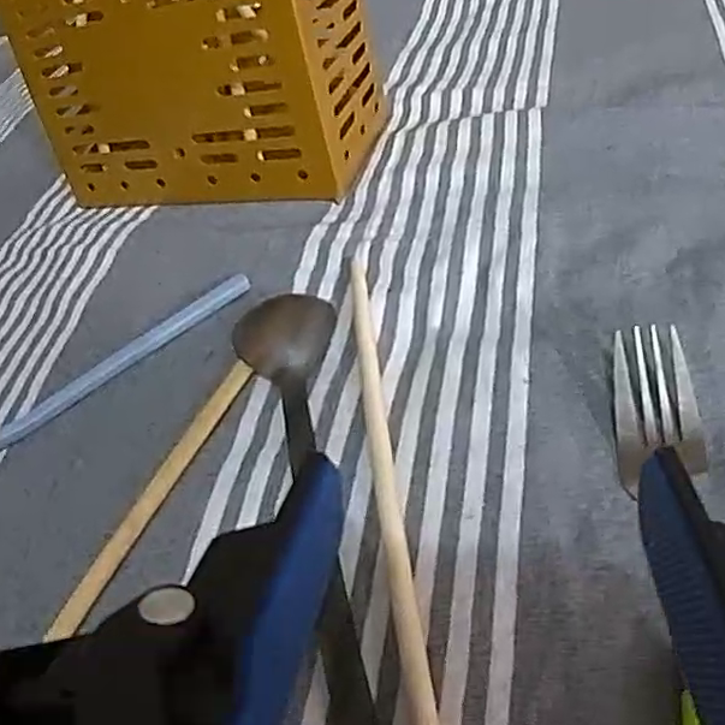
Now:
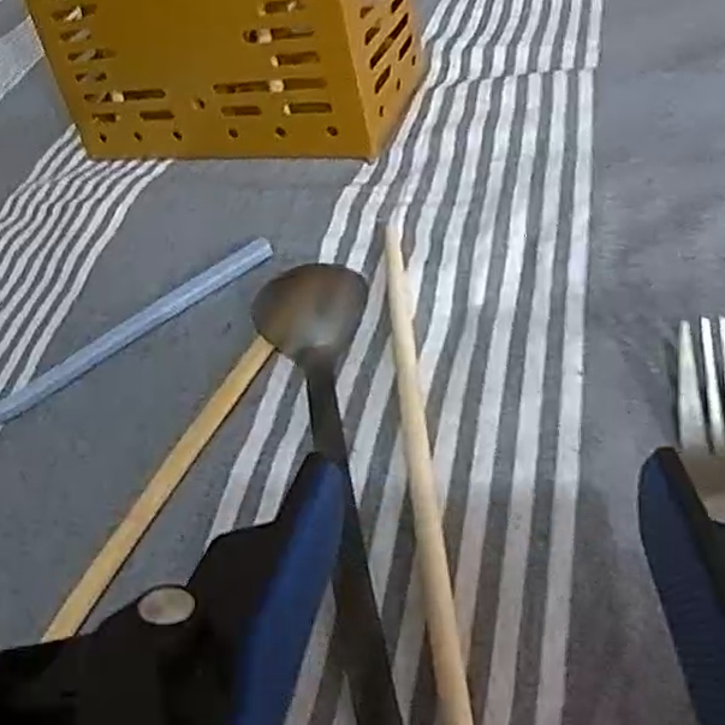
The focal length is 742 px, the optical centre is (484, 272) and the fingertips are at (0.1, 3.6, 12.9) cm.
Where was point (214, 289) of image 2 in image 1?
[197, 320]
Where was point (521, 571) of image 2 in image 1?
[473, 556]
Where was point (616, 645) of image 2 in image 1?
[558, 615]
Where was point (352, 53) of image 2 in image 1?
[318, 102]
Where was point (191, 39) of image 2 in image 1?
[171, 93]
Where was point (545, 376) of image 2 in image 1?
[495, 386]
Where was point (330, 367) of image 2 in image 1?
[303, 385]
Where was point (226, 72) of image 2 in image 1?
[204, 123]
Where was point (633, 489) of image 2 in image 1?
[595, 487]
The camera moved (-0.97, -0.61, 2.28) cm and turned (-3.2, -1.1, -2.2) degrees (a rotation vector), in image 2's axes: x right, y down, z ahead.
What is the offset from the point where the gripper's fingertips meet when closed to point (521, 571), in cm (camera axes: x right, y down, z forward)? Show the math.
Same point in image 1: (473, 556)
Lens distortion: noticeable, but triangulation still works here
Corrected for the turn = (473, 556) rotated by (3.2, 1.1, 2.2) degrees = (477, 509)
Disparity in y = 509 − 571 = -62 px
Pixels from centre = 509 − 272 = 237 px
Depth = (focal length × move down − pixels from centre × move ahead) ÷ disparity = (742 × (-0.61) − 237 × 2.28) ÷ (-62) = (-452.62 − 540.36) ÷ (-62) = -992.98 ÷ (-62) = 16.0 cm
Right of the camera ≈ 0.8 cm
Down from the camera ≈ 6.8 cm
Offset = (right, down, depth) − fingertips = (0.8, 6.8, 16.0) − (0.1, 3.6, 12.9) = (0.7, 3.2, 3.1) cm
Between the fingers? no
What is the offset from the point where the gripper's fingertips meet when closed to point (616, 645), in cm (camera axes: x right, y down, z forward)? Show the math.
Same point in image 1: (558, 615)
Lens distortion: too large to triangulate
Depth ≈ 13.6 cm
Right of the camera ≈ 2.7 cm
Down from the camera ≈ 7.6 cm
Offset = (right, down, depth) − fingertips = (2.7, 7.6, 13.6) − (0.1, 3.6, 12.9) = (2.6, 4.0, 0.7) cm
Between the fingers? no
